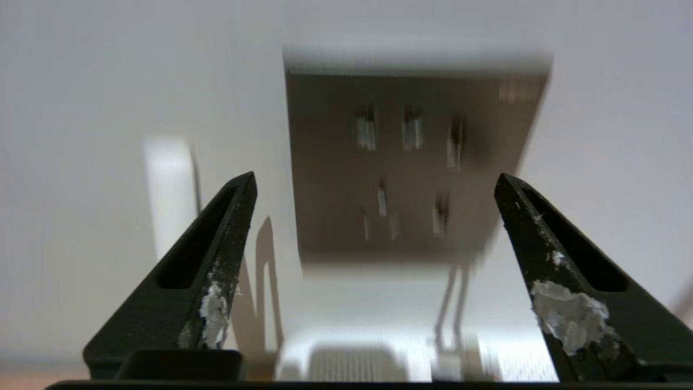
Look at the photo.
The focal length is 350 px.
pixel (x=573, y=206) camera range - 15 cm
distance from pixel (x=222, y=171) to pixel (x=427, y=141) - 8 cm
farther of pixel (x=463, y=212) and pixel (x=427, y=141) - Pixel (x=463, y=212)
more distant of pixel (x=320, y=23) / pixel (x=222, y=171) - Pixel (x=222, y=171)
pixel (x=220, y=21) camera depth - 11 cm
